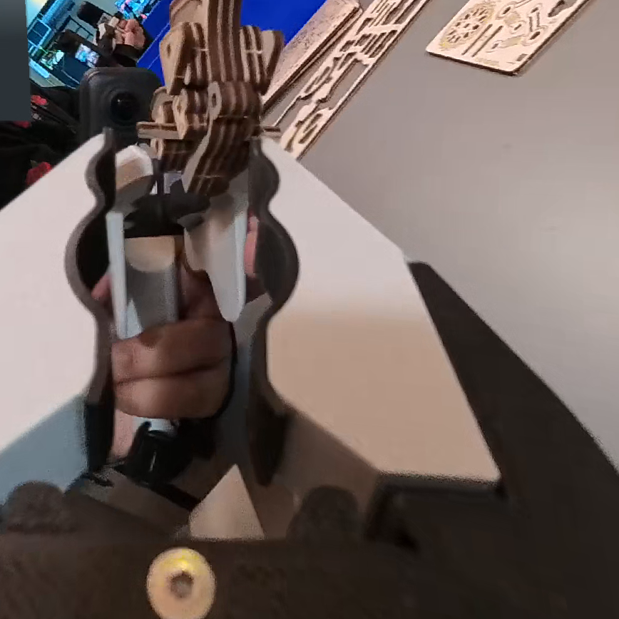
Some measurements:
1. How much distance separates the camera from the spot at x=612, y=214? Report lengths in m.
~0.198m
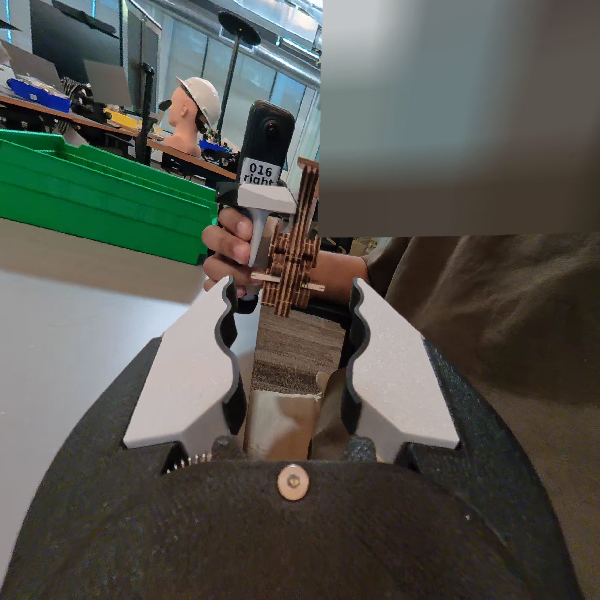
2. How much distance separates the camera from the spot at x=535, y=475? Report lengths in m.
~0.055m
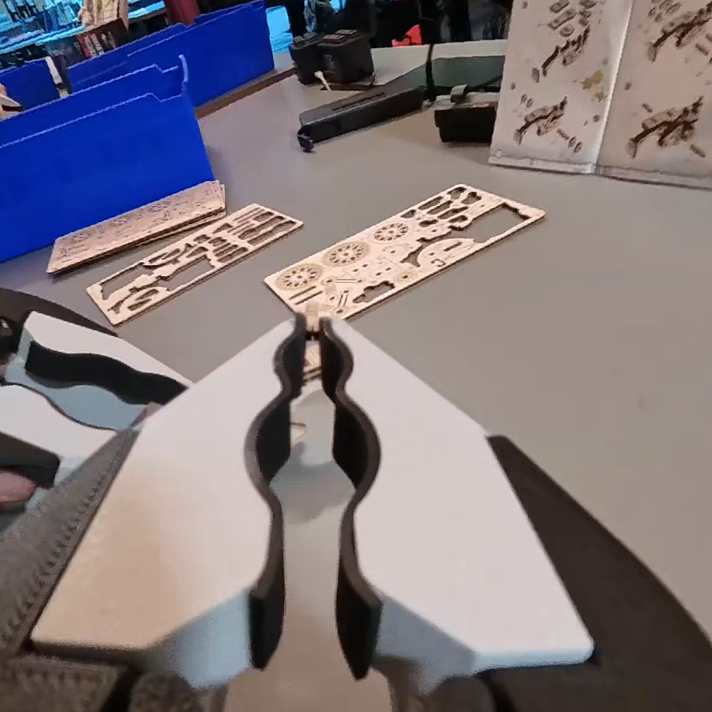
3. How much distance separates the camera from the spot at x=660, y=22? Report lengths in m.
~0.362m
